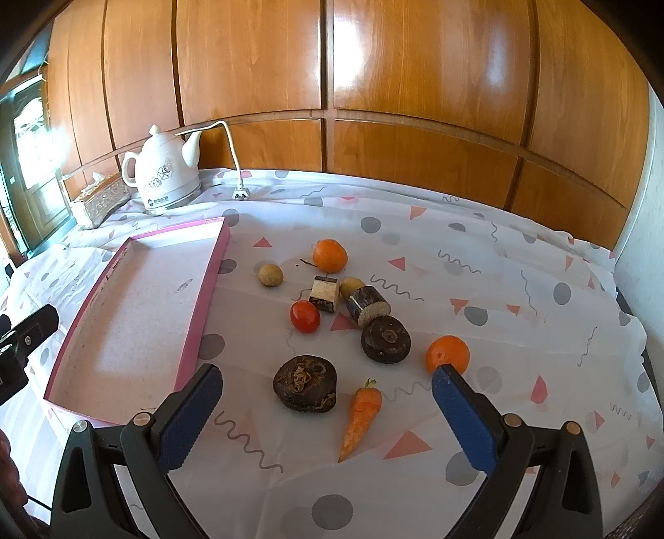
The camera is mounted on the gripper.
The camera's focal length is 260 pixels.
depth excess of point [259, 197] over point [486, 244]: 129mm
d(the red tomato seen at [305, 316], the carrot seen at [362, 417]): 101mm
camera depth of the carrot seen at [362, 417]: 166mm
